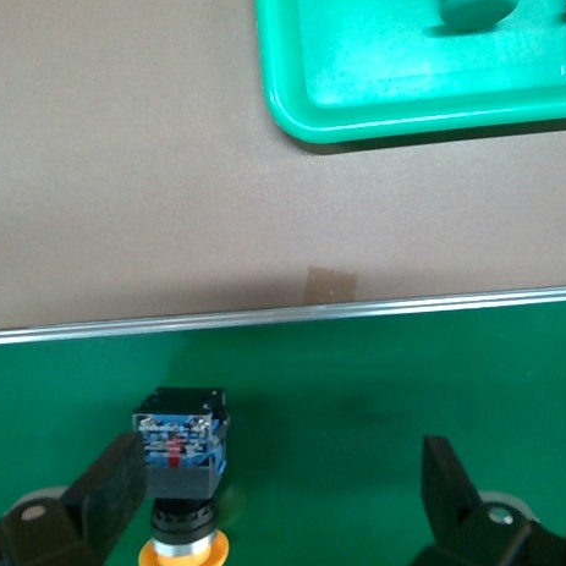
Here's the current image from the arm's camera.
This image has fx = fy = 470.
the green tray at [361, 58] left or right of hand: Right
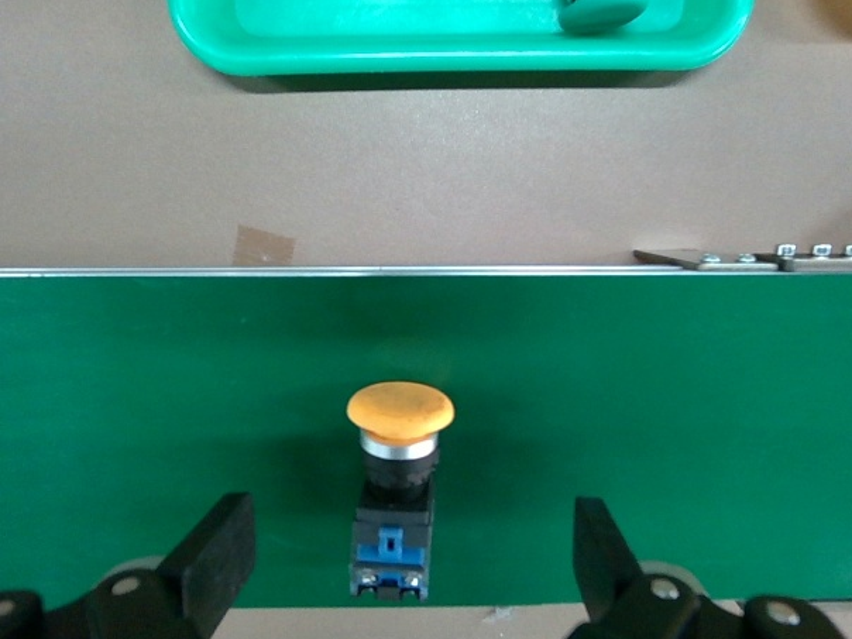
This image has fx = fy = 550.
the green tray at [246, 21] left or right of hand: Left
